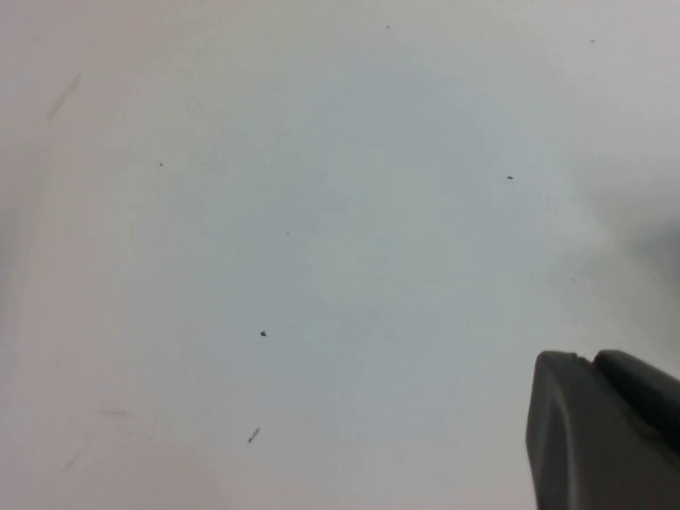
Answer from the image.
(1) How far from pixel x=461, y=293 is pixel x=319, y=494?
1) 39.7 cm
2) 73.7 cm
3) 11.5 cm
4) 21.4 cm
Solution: 3
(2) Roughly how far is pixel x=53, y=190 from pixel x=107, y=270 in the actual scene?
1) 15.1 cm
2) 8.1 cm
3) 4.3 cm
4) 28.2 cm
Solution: 2
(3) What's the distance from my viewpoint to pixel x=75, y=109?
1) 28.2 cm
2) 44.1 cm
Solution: 2
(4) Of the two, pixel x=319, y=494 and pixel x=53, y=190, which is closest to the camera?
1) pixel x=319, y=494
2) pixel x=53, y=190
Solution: 1
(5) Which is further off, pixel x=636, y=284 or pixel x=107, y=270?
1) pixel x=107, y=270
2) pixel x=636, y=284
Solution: 1
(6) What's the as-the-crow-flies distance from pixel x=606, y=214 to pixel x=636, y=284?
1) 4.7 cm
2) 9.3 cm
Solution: 1
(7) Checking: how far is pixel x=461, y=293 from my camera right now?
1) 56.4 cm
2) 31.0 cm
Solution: 2
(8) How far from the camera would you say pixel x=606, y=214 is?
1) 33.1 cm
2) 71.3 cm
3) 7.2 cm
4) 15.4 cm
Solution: 1
